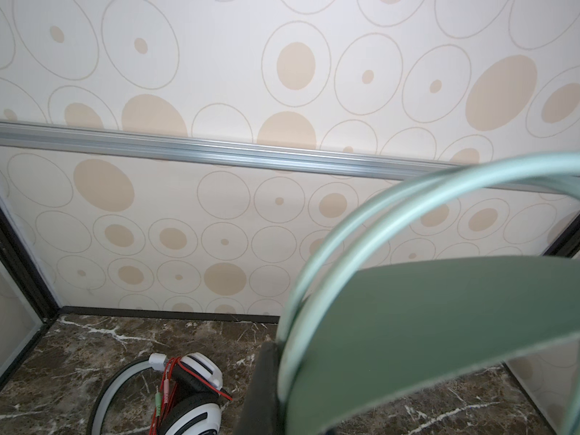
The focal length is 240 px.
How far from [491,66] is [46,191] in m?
0.787

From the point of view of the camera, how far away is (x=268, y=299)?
650 millimetres

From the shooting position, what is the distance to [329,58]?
0.361 m

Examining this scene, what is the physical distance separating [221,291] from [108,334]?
0.265 metres

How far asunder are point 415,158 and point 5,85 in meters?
0.669

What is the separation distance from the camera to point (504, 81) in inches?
15.50

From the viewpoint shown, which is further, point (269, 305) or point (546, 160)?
point (269, 305)

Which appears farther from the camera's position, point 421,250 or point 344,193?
point 421,250

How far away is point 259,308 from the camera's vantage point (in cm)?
66.0

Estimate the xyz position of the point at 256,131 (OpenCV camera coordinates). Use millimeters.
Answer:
(-58, -137, 412)

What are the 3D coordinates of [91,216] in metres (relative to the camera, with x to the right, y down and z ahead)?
(-0.403, -0.001, 0.480)

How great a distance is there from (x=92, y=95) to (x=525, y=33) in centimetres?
64.7

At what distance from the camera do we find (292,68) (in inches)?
14.38

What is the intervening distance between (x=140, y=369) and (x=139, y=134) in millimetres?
426

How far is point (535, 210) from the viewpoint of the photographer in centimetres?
53.6

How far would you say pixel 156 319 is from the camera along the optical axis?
59.2 centimetres

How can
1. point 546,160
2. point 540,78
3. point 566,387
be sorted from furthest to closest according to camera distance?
point 566,387 > point 540,78 > point 546,160

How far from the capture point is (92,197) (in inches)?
18.07

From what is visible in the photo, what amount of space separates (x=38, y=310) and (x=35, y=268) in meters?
0.111

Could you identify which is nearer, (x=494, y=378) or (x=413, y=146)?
(x=413, y=146)

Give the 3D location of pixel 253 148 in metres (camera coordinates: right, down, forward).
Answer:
(-0.060, -0.106, 0.400)

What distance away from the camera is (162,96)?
14.73 inches

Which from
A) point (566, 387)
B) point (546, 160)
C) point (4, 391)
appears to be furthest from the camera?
point (566, 387)
